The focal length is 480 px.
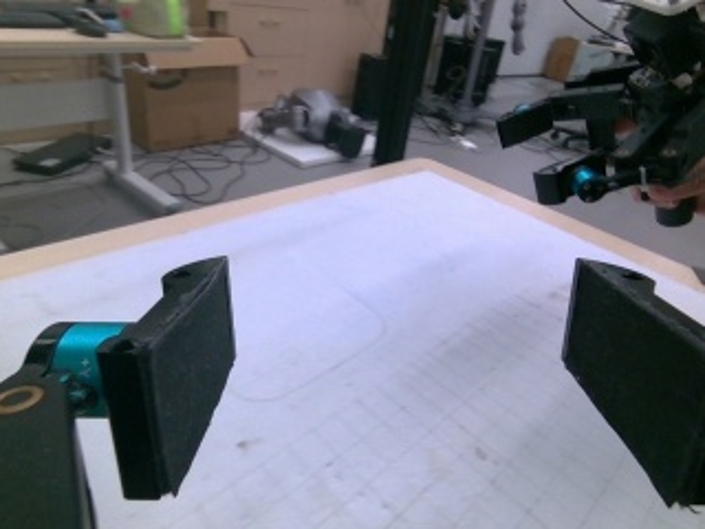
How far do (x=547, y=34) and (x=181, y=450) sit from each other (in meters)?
5.789

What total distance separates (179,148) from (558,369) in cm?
240.0

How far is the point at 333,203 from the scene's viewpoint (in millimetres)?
588

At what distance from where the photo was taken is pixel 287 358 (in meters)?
0.349

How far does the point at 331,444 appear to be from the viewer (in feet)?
0.953

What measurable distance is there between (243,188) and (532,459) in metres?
1.976

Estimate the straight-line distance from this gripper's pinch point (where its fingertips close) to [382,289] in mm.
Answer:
329

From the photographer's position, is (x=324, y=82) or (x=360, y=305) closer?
(x=360, y=305)

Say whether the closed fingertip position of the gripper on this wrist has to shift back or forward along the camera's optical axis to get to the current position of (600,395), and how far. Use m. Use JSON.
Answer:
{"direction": "back", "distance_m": 0.026}

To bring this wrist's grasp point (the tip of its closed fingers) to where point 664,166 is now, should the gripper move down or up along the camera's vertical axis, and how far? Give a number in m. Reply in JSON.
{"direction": "up", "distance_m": 0.062}

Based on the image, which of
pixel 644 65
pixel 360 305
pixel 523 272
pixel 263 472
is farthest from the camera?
pixel 523 272

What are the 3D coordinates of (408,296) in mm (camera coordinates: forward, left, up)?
(438, -51, -29)

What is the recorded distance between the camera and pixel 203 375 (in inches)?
3.27

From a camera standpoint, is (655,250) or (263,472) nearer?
(263,472)

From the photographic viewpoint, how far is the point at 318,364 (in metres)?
0.347

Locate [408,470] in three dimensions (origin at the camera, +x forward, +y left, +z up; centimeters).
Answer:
(28.2, -3.3, -12.2)

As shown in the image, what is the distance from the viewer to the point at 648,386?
0.244ft

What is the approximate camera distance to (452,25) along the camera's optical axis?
387.0 cm

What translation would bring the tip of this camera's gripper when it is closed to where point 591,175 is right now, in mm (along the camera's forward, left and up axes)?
(164, -130, 60)

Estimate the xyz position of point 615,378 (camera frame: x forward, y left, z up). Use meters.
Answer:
(0.083, -0.046, -0.020)

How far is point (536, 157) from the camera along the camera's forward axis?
3138mm

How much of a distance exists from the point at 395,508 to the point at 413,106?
1450mm

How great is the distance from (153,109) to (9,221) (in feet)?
2.854

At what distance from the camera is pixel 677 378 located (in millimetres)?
68

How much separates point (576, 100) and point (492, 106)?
383.7 centimetres

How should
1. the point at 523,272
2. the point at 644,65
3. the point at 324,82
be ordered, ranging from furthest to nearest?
the point at 324,82, the point at 523,272, the point at 644,65
